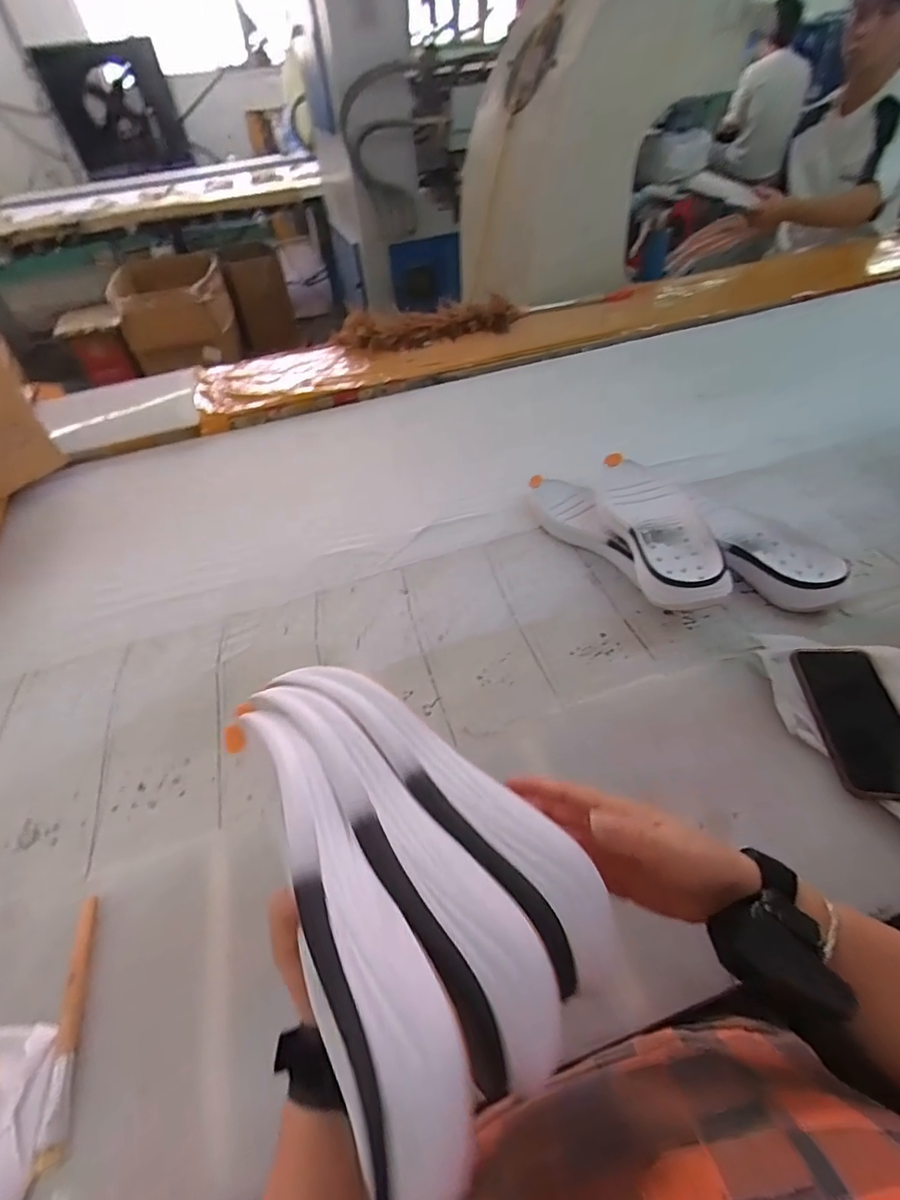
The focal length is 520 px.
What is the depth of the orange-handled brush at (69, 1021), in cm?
40.1
